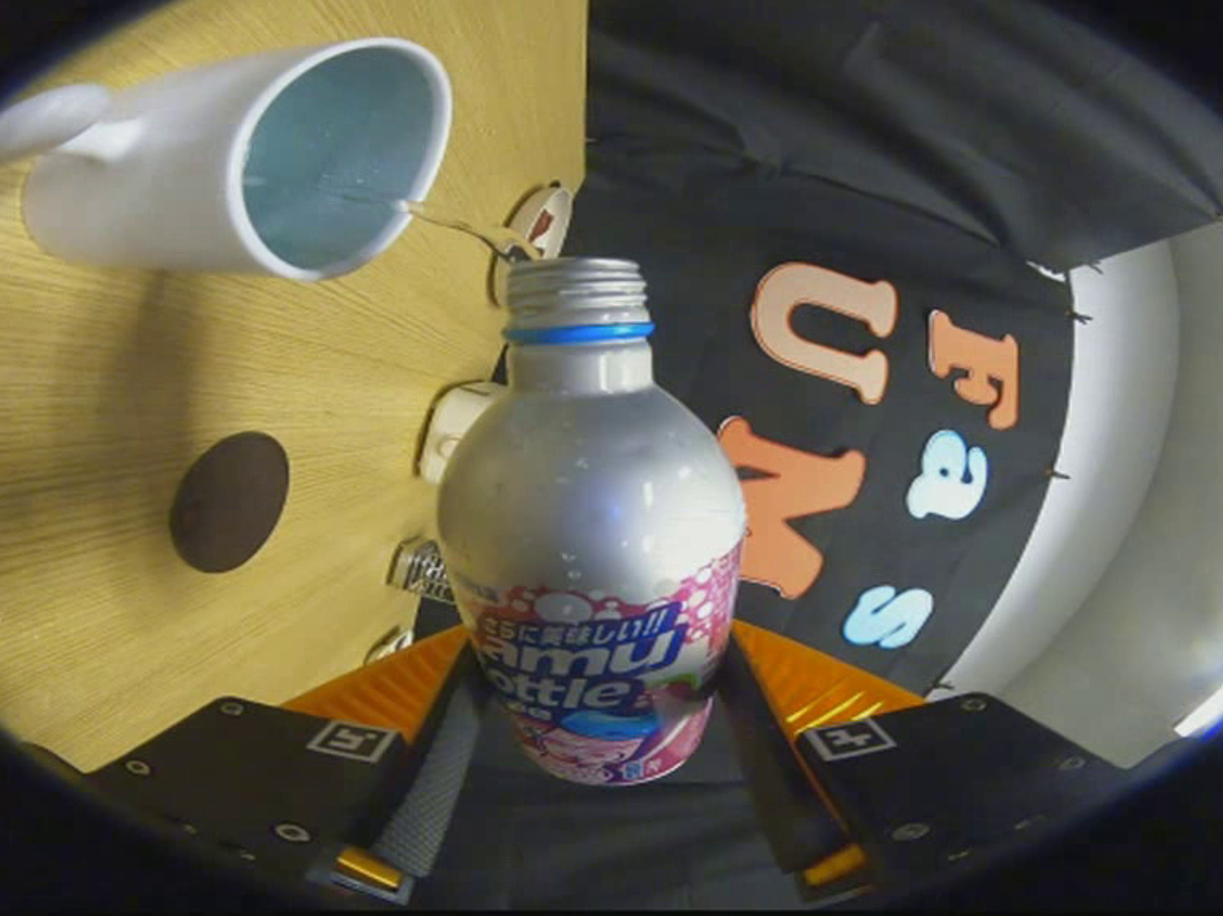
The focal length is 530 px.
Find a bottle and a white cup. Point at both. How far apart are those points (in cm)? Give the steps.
Bottle: pixel (593, 510), depth ≈ 8.5 cm
White cup: pixel (214, 151), depth ≈ 6.3 cm
Offset across the image ≈ 10.2 cm
Depth offset = 8.5 - 6.3 = 2.2 cm
Total distance = √(offset across the image² + depth offset²) = √(10.2² + 2.2²) = 10.4 cm
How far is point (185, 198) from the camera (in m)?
0.07
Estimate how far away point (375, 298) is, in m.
0.34
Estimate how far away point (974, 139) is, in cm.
53.6
